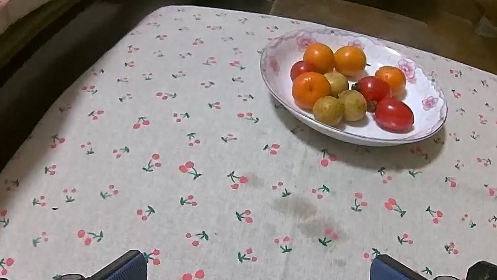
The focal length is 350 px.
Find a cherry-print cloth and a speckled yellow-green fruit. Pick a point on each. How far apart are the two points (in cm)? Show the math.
Cherry-print cloth: at (258, 220), depth ≈ 23.7 cm
Speckled yellow-green fruit: at (327, 108), depth ≈ 27.4 cm
Difference across the image ≈ 10.2 cm
Depth difference = 27.4 - 23.7 = 3.7 cm
Total distance = √(difference across the image² + depth difference²) = √(10.2² + 3.7²) = 10.9 cm
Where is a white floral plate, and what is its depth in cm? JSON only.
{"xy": [425, 98], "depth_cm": 31.8}
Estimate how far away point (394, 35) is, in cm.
48.3
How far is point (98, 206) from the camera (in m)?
0.228
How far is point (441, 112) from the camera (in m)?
0.285
